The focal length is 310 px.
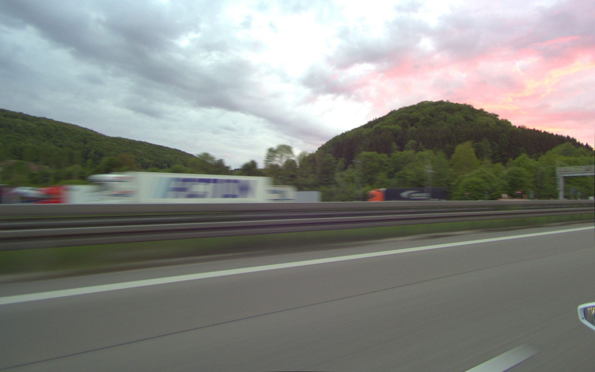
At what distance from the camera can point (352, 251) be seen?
7288mm

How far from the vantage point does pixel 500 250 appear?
7844 millimetres

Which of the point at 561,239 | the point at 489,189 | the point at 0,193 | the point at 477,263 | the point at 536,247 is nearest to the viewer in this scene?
the point at 477,263

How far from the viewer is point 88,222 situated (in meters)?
6.63

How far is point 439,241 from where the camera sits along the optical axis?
906 centimetres

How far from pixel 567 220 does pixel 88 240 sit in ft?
72.5

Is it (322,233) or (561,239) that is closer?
(322,233)

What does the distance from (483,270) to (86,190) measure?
147 ft

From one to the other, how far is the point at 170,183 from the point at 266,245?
79.2 feet

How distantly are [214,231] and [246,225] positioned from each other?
0.74 metres

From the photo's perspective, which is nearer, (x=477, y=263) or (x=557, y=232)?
(x=477, y=263)

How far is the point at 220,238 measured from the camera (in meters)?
7.21

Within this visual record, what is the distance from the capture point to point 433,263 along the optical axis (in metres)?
6.29

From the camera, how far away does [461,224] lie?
471 inches

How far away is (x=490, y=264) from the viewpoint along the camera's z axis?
20.4 feet

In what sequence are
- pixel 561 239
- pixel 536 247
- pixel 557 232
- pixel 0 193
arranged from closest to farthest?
pixel 536 247
pixel 561 239
pixel 557 232
pixel 0 193

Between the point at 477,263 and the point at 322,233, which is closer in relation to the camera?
the point at 477,263

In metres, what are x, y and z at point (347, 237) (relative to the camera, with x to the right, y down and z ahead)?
(1.47, 1.46, 9.44)

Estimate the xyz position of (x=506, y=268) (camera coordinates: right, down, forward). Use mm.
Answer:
(4035, 1500, 5956)

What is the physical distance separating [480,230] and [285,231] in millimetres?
8400

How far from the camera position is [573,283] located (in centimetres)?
503

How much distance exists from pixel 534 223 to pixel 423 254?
11063 millimetres

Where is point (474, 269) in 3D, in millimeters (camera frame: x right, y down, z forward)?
(3354, 1494, 5853)
